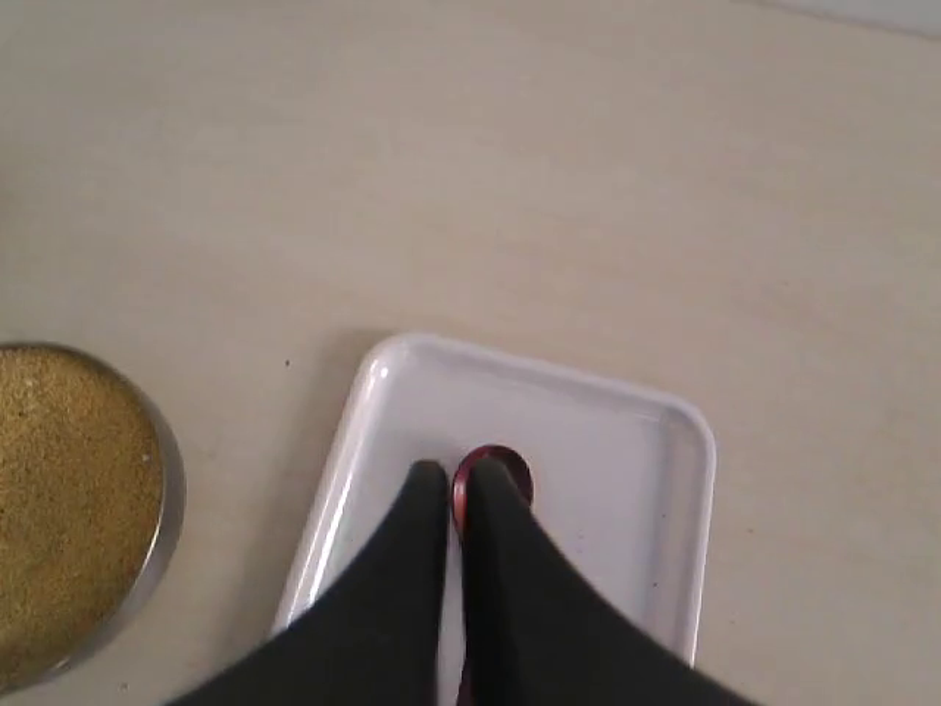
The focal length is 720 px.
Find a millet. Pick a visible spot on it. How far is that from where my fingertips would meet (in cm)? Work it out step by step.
Where the fingertips would meet: at (464, 514), depth ≈ 12.0 cm
Millet: at (59, 502), depth ≈ 33.6 cm
Ahead = object depth − fingertip depth = 33.6 − 12.0 = 21.6 cm
Right of the fingertips ≈ -18.7 cm
Down from the fingertips ≈ 5.1 cm
Straight-line distance = √(ahead² + right² + down²) = √(21.6² + (-18.7)² + 5.1²) = 29.0 cm
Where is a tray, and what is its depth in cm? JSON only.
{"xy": [618, 458], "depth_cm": 39.9}
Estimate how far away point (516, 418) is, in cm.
40.7
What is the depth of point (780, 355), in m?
0.426
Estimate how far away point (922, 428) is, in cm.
40.8
